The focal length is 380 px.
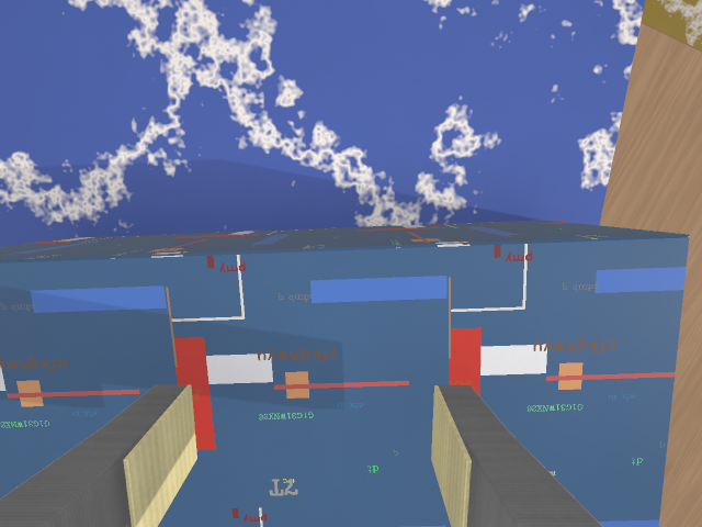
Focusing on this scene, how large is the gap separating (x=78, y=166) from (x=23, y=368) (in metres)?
0.115

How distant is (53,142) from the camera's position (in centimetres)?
18.6

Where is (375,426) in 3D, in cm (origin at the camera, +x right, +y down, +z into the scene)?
(0.8, 5.0, 11.6)

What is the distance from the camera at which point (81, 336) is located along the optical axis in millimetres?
112

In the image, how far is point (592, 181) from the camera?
0.614ft

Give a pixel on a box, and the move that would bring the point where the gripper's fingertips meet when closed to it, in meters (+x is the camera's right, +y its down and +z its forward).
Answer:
(351, 360), offset (0.010, -0.012, 0.015)

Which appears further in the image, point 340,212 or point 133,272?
point 340,212

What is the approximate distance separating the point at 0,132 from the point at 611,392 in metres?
0.280

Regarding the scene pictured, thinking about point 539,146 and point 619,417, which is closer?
point 619,417

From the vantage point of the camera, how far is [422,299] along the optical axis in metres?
0.109

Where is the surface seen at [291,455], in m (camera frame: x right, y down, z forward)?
(-0.019, 0.059, 0.117)

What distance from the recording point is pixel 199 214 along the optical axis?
19.1 centimetres

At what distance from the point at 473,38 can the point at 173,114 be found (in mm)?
147

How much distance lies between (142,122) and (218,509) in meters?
0.171

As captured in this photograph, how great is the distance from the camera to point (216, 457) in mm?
118

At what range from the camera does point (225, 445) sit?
0.384ft

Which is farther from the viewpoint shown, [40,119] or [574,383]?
[40,119]

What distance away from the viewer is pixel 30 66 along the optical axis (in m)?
0.181
